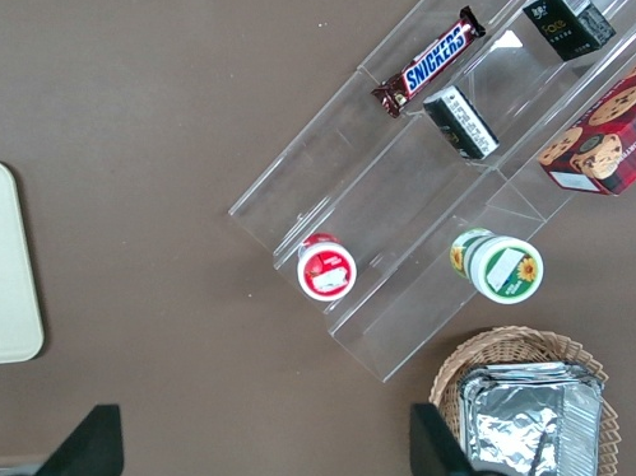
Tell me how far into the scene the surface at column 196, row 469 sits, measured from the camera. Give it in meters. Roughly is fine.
0.68m

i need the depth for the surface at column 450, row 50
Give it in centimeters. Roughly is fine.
48cm

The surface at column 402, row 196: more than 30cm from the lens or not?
Yes

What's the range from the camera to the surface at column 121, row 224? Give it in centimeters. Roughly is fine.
62cm

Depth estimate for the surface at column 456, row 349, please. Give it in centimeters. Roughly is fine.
64cm

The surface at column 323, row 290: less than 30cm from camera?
No

